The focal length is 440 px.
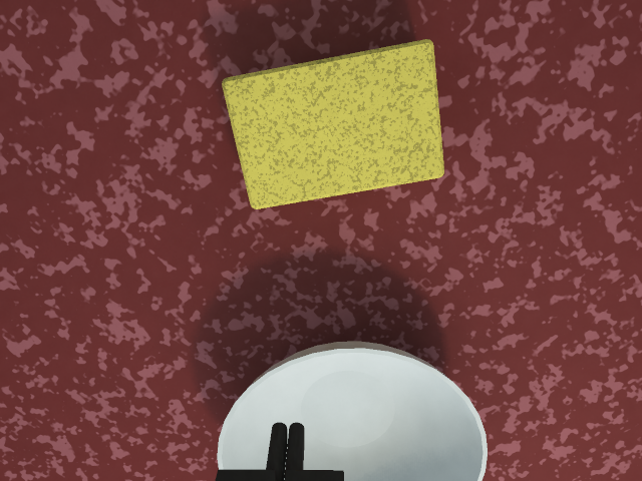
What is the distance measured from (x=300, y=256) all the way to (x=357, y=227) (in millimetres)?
43

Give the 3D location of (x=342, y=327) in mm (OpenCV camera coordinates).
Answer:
(16, 62, 315)

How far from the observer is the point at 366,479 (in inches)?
13.51

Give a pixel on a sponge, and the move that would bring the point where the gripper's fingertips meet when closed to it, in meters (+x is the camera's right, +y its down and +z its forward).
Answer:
[337,124], offset (0.019, -0.122, 0.094)

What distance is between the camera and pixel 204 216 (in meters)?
0.288

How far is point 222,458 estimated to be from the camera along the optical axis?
28.6 cm

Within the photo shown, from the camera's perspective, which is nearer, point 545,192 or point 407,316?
point 545,192

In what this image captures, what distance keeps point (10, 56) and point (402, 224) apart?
25.8 centimetres

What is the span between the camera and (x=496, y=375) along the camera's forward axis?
0.328 meters

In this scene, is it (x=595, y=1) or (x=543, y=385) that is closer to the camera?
(x=595, y=1)

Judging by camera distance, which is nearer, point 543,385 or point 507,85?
point 507,85

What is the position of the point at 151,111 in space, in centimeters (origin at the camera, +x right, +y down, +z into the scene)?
(-10.3, -7.9, 26.7)

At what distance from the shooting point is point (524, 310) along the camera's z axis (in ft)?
1.015

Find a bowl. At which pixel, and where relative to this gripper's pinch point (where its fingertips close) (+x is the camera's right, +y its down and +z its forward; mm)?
(360, 416), offset (41, 74, 199)

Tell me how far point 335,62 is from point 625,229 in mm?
222

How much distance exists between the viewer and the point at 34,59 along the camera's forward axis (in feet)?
0.844

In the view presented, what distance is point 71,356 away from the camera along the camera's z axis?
1.064 ft

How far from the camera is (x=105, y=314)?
313mm

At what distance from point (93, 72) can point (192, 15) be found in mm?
68
